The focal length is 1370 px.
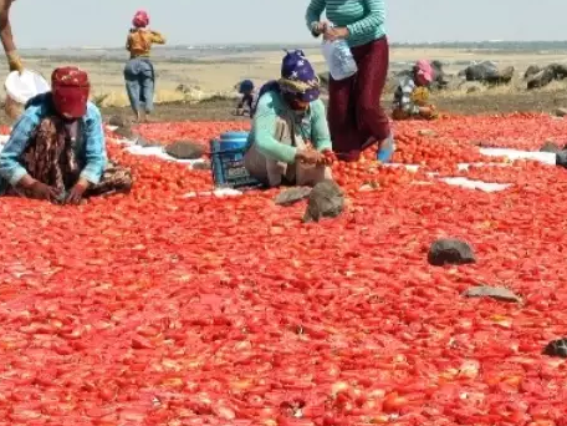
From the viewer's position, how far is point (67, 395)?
288 inches

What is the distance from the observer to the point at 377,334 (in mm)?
8485

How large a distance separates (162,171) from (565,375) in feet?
31.2

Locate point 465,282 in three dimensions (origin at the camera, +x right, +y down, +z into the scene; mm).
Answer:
(1319, 500, 9857)

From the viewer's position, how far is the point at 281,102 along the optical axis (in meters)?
14.9

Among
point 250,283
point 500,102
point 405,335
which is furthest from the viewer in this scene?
point 500,102

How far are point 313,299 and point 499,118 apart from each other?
19700 mm

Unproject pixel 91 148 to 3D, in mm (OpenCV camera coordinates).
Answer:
(-2021, -675, 14523)

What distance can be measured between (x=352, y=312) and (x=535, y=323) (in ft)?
3.99

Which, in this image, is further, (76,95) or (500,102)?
(500,102)

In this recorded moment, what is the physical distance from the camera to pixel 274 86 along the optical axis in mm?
14903

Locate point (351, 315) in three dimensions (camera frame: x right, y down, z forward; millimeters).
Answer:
(444, 671, 8938)

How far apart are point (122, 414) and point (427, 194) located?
7.67m

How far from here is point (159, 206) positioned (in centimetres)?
1413

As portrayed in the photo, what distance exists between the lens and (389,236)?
38.5ft

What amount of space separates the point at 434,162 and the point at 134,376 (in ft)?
34.7

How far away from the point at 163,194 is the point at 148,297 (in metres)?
5.21

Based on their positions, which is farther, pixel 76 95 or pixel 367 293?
pixel 76 95

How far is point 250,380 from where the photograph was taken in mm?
7526

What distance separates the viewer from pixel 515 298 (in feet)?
30.0

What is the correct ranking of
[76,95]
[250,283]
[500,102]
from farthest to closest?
1. [500,102]
2. [76,95]
3. [250,283]

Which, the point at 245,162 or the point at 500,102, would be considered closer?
the point at 245,162

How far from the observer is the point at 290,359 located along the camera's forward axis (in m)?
7.96
